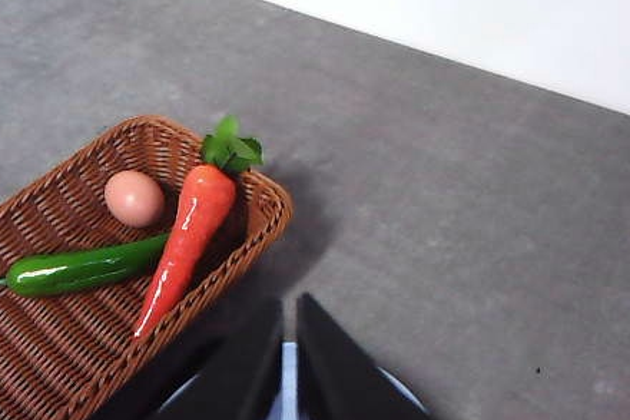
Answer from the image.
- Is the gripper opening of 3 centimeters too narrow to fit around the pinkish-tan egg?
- yep
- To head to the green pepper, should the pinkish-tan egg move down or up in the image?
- down
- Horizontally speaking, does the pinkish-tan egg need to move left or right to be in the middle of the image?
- right
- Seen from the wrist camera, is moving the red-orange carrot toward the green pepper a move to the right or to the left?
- left
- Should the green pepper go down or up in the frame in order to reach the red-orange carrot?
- up
